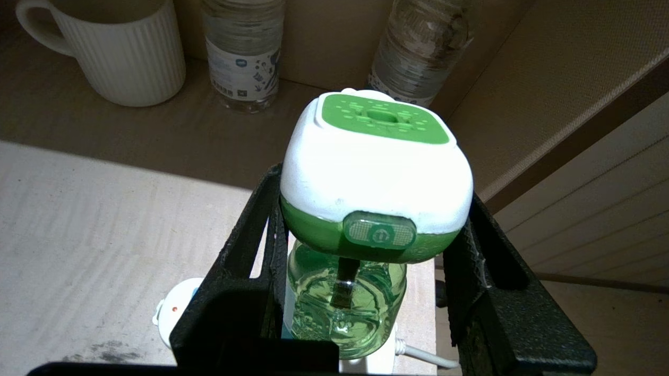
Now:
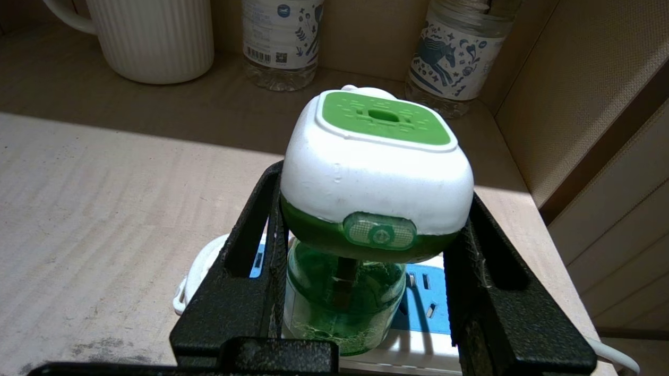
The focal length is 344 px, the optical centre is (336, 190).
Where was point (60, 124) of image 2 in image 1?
[58, 154]
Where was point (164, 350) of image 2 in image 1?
[148, 349]
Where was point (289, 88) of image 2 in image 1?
[252, 111]
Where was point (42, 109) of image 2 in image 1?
[41, 137]
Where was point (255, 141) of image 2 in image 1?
[217, 172]
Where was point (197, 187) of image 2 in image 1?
[169, 219]
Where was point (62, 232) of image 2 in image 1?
[74, 260]
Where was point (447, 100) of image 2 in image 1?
hidden
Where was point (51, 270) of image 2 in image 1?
[70, 291]
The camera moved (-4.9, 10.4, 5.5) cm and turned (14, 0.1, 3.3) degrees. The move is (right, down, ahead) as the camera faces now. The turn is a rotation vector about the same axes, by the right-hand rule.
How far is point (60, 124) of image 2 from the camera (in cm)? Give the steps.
Match in image 1: (58, 154)
Lens distortion: small
Without the rotation = (58, 154) rotated by (-14, -0.1, -3.3) degrees = (55, 255)
Disparity in y = 255 − 124 = 131 px
Pixels from centre = 255 − 190 = 65 px
Depth = (focal length × move down − pixels from centre × move ahead) / disparity = (344 × 10.4 − 65 × 5.5) / 131 = (3577.6 − 357.5) / 131 = 3220.1 / 131 = 24.6 cm
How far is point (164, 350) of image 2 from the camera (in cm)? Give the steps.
Match in image 1: (148, 349)
Lens distortion: small
Without the rotation = (148, 349) rotated by (-14, -0.1, -3.3) degrees = (129, 480)
Disparity in y = 480 − 350 = 130 px
Pixels from centre = 480 − 190 = 290 px
Depth = (focal length × move down − pixels from centre × move ahead) / disparity = (344 × 10.4 − 290 × 5.5) / 130 = (3577.6 − 1595) / 130 = 1982.6 / 130 = 15.3 cm
